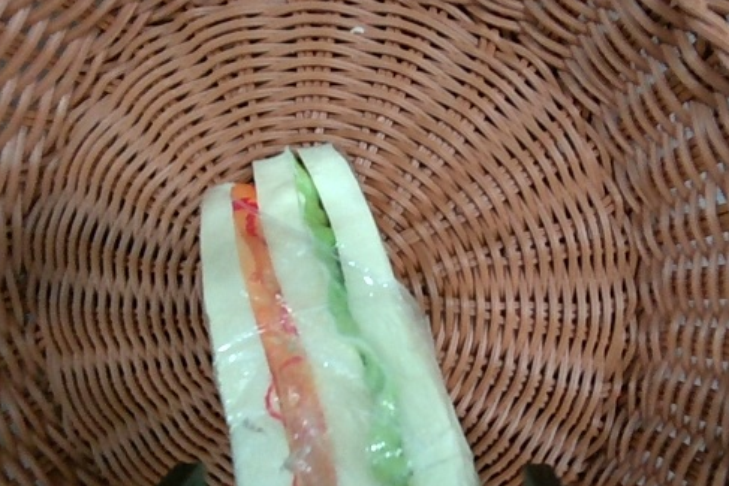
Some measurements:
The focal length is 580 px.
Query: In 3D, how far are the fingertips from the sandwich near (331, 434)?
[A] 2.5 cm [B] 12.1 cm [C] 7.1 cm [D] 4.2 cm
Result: [D]
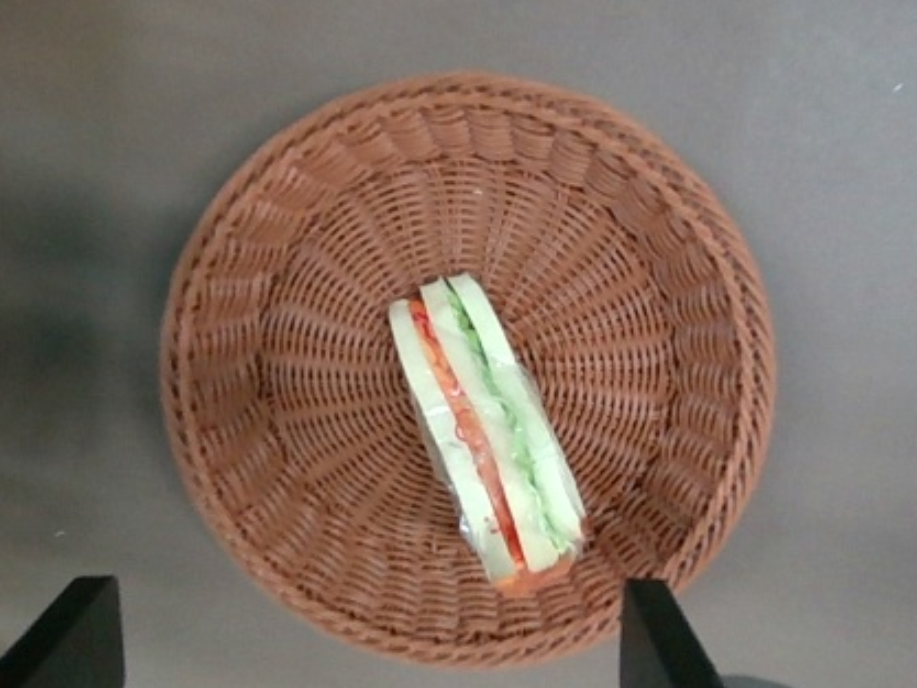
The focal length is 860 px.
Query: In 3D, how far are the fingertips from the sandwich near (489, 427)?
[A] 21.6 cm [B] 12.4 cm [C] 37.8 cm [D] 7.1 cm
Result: [A]
